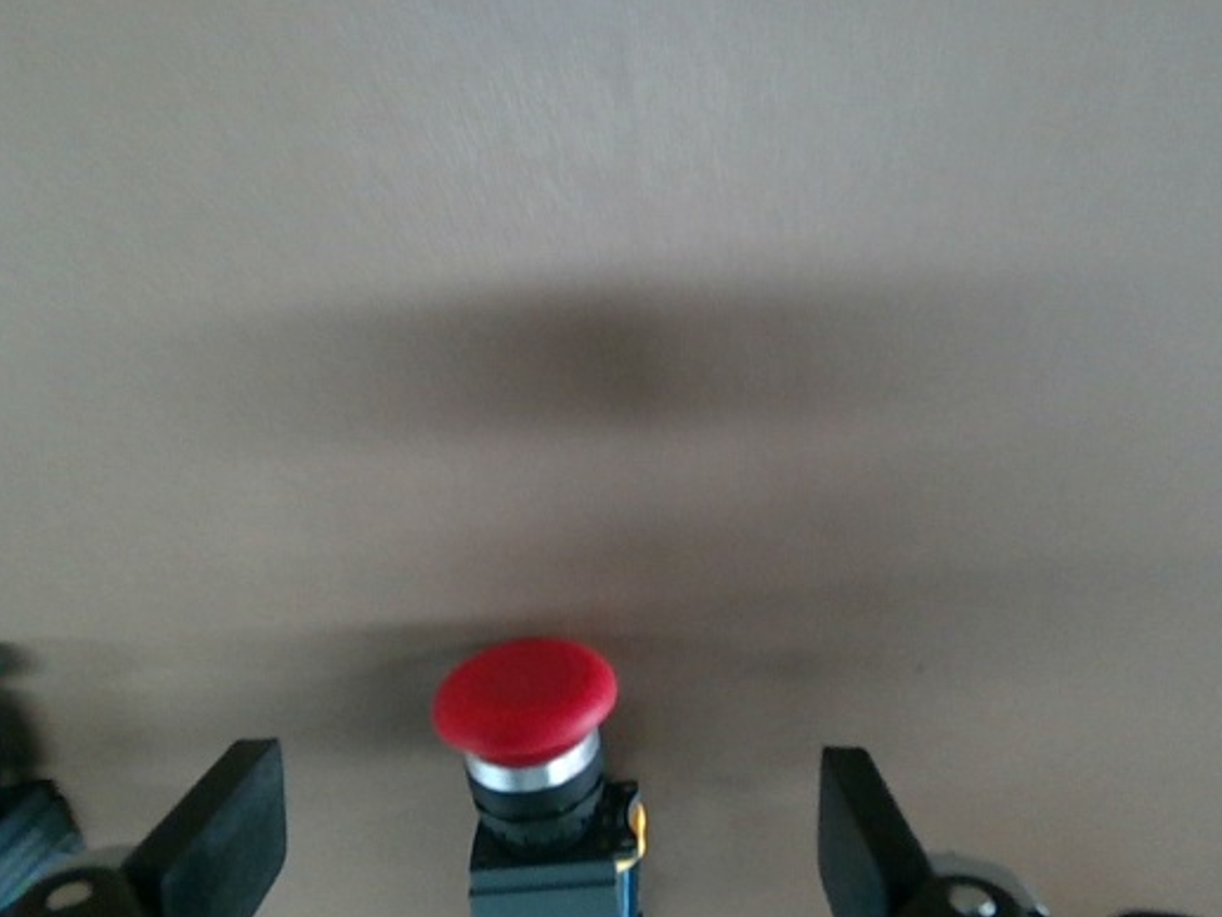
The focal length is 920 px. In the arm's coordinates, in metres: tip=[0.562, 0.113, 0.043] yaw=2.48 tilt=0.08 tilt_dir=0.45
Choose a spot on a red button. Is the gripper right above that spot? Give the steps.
Red button: at (516, 705)
Where the gripper would land: (571, 700)
Gap right in the image ~ -0.012 m
Gap up in the image ~ -0.001 m
Image right, in the arm's axes = (cos(yaw), sin(yaw)) = (cos(2.48), sin(2.48)) = (-0.789, 0.614)
Image up, in the arm's axes = (-sin(yaw), cos(yaw)) = (-0.614, -0.789)
Move = gap right * image right + gap up * image up = -0.012 * (-0.789, 0.614) + (-0.001) * (-0.614, -0.789) = (0.010, -0.007) m
Target = tip + move = (0.562, 0.113) + (0.010, -0.007) = (0.572, 0.106) m
Distance to move = sqrt(0.010**2 + (-0.007)**2) = 0.012 m
Lined up (within 0.02 m)? 0.012 < 0.02, so yes
